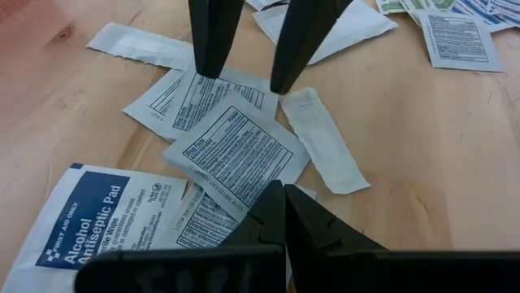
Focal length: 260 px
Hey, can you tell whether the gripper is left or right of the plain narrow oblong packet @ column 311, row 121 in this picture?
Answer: left
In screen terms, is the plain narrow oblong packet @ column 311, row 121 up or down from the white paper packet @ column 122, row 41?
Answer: down
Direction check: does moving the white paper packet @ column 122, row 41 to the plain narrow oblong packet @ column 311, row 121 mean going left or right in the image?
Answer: right
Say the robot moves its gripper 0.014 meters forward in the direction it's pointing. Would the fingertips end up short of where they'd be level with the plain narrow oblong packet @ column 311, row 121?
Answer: yes
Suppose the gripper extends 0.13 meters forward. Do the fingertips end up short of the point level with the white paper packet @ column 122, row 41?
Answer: no
